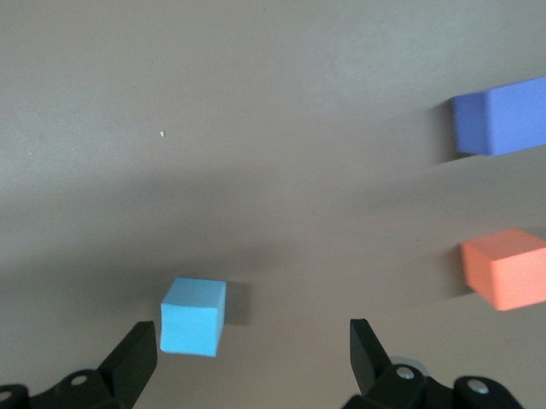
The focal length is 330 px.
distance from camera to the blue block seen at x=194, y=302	13.3 inches
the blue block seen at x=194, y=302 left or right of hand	Left
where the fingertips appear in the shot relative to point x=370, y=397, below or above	Above
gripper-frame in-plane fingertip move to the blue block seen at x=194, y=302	Left: 2.8 inches, down: 2.4 inches
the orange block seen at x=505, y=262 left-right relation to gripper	Right
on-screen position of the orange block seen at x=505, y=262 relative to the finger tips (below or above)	Above
